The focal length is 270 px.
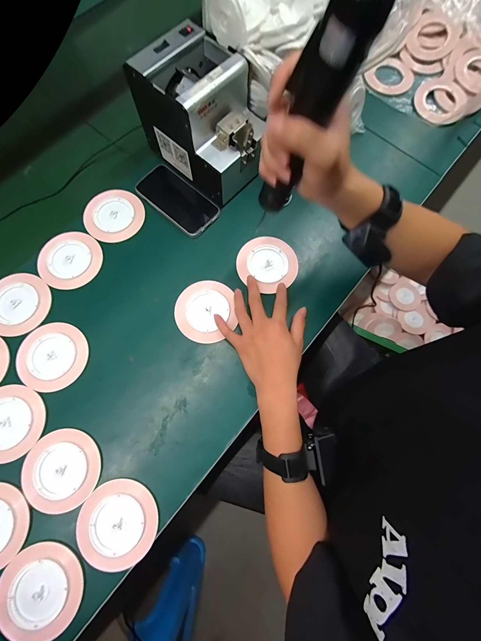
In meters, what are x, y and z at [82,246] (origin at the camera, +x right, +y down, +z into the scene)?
(-0.262, -0.123, 0.448)

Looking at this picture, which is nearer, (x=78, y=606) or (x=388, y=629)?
(x=388, y=629)

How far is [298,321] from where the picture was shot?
0.412 metres

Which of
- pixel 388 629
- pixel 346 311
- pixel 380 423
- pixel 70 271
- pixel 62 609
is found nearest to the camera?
pixel 388 629

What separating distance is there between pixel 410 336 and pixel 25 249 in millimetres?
1034

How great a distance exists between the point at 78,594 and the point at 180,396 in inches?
10.22

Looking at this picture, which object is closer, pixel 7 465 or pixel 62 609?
pixel 62 609

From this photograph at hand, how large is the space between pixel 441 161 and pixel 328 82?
1.541ft

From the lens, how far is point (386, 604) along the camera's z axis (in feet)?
0.649

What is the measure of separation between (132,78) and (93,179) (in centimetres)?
24.2

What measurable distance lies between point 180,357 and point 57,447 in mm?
203

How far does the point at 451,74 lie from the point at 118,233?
0.733 m

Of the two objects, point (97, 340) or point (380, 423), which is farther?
point (97, 340)

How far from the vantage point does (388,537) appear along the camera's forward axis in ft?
0.722

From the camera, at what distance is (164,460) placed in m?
0.373

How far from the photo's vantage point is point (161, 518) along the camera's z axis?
0.355m

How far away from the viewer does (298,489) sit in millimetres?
356

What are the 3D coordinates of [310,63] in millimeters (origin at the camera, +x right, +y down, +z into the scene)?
(51, -189, 198)

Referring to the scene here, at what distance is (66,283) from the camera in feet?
1.427

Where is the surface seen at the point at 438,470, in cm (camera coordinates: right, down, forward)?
(15.7, 11.9, 21.3)

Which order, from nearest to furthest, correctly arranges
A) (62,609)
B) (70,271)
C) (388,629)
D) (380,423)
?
(388,629)
(380,423)
(62,609)
(70,271)

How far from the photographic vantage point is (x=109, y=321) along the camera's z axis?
42.4cm

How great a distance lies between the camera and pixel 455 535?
0.184 meters
